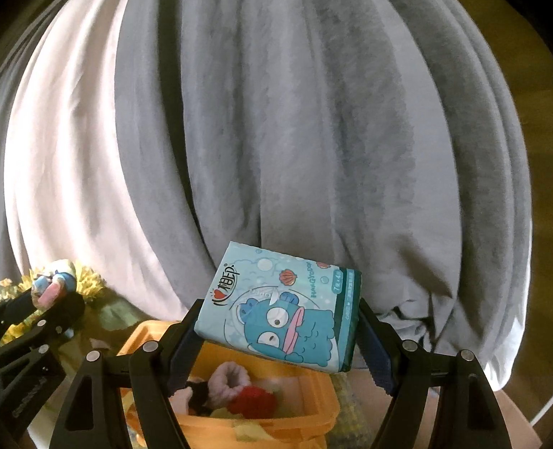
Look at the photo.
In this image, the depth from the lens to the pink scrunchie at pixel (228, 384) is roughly 27.3 cm.
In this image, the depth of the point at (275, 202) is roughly 28.3 cm.
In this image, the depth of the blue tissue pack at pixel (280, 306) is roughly 8.9 cm.
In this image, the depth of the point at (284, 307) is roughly 8.8 cm.
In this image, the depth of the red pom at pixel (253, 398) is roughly 24.2 cm.
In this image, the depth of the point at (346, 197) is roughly 34.3 cm.
